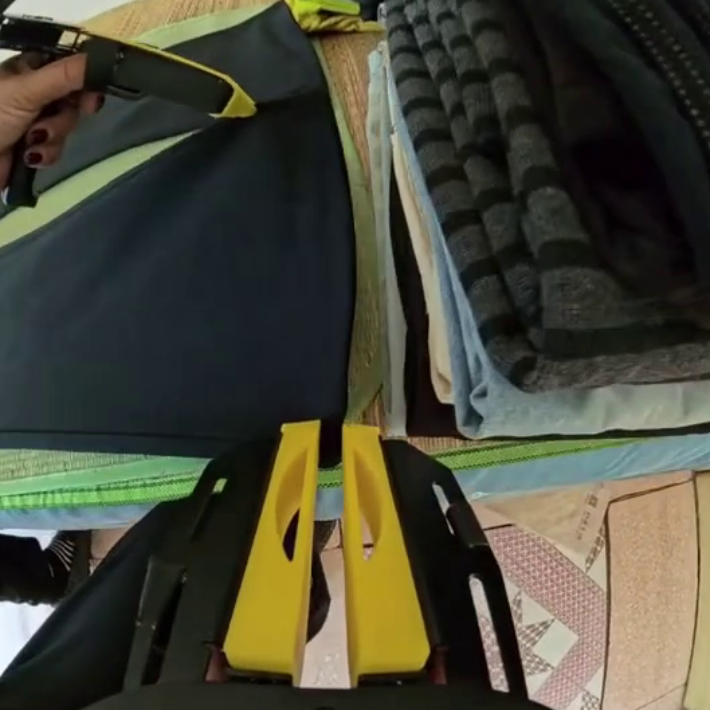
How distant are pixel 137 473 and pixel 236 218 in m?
0.21

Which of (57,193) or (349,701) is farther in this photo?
(57,193)

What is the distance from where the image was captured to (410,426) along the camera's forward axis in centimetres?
22.3

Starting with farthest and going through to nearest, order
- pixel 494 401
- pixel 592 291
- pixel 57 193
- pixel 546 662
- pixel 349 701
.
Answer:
1. pixel 546 662
2. pixel 57 193
3. pixel 494 401
4. pixel 592 291
5. pixel 349 701

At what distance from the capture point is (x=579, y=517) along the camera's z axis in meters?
0.75

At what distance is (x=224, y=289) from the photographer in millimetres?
267

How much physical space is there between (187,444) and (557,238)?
229mm

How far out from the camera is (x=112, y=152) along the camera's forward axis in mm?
349

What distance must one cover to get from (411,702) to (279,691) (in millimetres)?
20

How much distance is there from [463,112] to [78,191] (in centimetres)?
40.5

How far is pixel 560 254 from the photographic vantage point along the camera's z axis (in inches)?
4.26

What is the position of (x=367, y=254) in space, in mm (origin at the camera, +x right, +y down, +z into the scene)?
(10, -82, 307)

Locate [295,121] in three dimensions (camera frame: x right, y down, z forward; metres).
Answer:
(-0.053, -0.235, 0.345)

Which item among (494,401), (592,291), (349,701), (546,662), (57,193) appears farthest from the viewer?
(546,662)

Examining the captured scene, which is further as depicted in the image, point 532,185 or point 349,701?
point 532,185

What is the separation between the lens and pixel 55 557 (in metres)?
0.59

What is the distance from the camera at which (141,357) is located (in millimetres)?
251

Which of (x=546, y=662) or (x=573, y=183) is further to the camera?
(x=546, y=662)

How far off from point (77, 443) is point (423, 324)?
0.26m

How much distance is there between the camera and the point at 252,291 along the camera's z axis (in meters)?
0.26

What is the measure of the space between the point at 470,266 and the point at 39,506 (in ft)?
1.18

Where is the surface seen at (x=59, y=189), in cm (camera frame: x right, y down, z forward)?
(-33.7, -21.7, 35.1)

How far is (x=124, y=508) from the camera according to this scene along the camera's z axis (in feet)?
0.77
